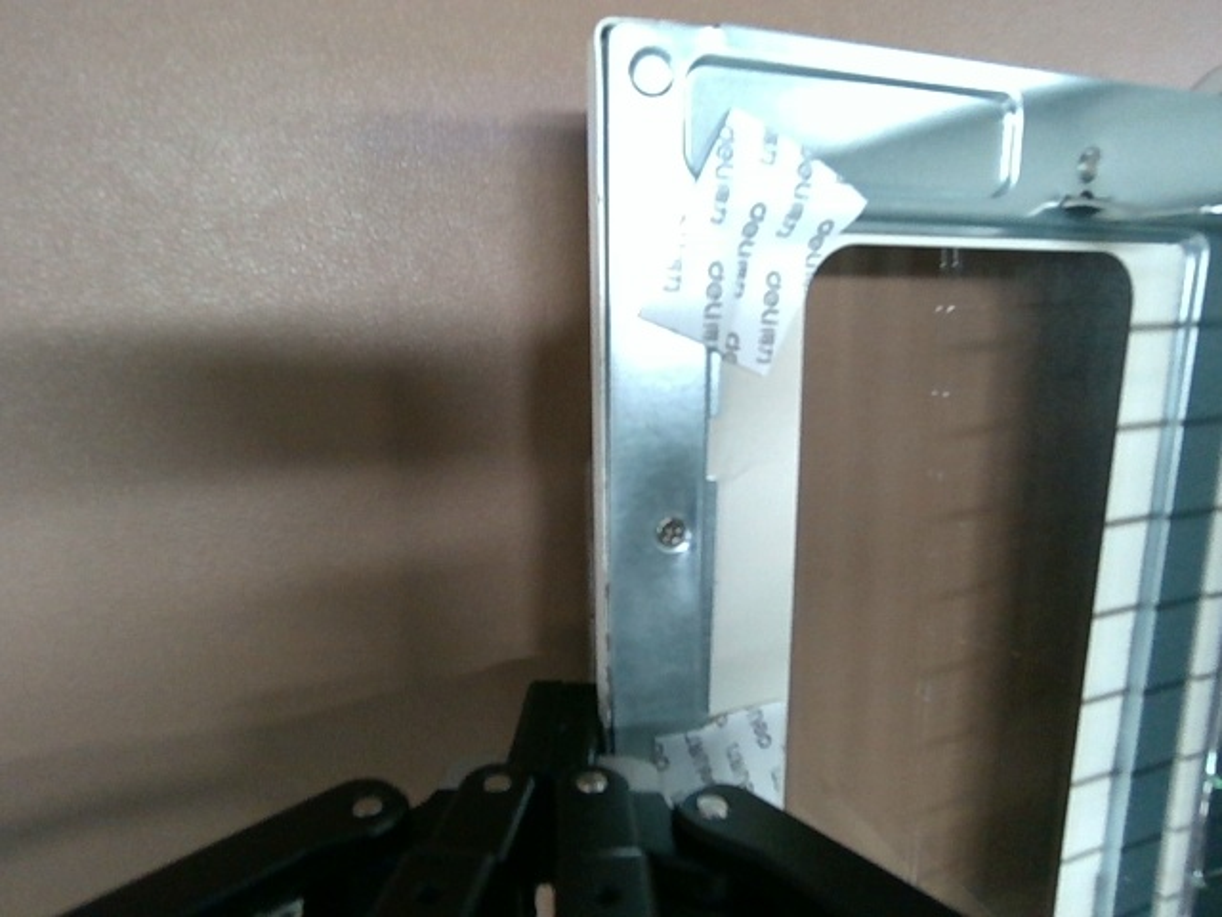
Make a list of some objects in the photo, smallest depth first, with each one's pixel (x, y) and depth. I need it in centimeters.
- white printed tape: [762, 213]; 12.5 cm
- silver metal frame: [940, 151]; 13.6 cm
- white printed tape: [745, 747]; 14.0 cm

